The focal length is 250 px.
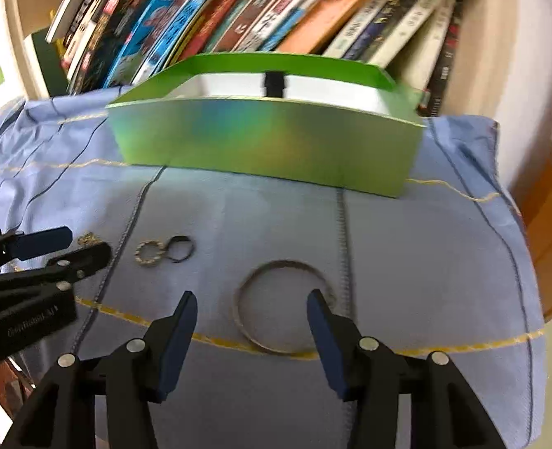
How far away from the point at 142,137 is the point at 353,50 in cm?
29.9

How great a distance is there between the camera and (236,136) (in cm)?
19.2

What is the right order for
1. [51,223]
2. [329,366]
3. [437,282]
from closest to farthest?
1. [329,366]
2. [437,282]
3. [51,223]

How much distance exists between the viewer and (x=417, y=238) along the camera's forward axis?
0.587 ft

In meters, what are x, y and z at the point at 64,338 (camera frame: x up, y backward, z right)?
(-0.077, -0.113, -0.140)

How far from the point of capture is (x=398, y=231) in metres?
0.184

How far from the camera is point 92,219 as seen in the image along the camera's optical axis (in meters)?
0.184

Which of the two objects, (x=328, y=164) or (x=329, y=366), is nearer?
(x=329, y=366)

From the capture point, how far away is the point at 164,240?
0.173 m

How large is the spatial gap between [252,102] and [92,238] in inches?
6.63

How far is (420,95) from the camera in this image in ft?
1.002

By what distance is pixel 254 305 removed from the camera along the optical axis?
0.144 metres

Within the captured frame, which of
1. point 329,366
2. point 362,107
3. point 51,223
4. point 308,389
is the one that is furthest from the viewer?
point 362,107

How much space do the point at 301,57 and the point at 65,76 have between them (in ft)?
1.639

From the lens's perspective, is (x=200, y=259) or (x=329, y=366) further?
(x=200, y=259)

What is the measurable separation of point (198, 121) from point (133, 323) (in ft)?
0.513

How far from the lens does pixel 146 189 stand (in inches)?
8.21

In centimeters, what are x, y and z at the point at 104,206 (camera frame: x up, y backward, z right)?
(1.8, -19.4, -15.7)

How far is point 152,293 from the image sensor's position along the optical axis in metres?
0.146

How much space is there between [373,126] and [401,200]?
0.078 metres

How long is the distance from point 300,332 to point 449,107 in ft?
1.255

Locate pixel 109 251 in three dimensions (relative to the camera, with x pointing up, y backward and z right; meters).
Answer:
(-0.018, -0.148, -0.116)
